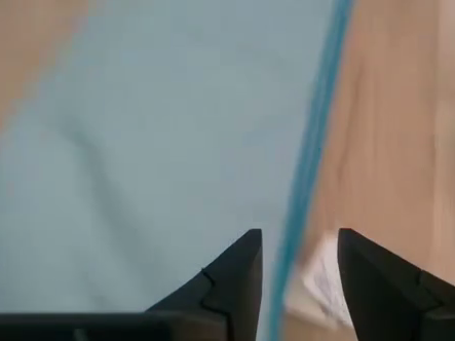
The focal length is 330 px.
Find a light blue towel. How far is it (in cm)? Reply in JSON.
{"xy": [156, 155], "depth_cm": 19.3}
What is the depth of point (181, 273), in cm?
17.3
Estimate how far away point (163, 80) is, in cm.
21.3
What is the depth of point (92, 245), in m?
0.168
